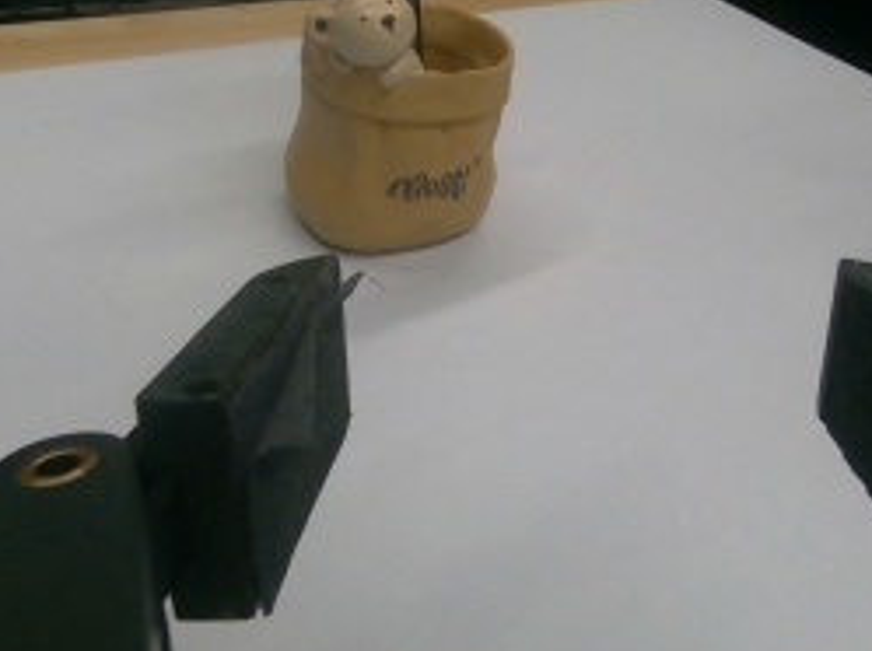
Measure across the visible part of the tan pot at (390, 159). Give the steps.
Physical size ≈ 7.1 cm
Edges: (300, 114), (491, 142)
Size in the image = √((491 - 300)² + (142 - 114)²) = 193 px
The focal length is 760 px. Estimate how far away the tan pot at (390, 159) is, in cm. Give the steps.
Depth = focal length × physical size / size in the image = 760 × 7.1 / 193 = 28.0 cm
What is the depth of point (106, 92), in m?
0.35
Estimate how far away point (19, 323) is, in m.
0.24
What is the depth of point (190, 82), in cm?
37.6
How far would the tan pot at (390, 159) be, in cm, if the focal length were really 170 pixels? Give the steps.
Depth = focal length × physical size / size in the image = 170 × 7.1 / 193 = 6.3 cm
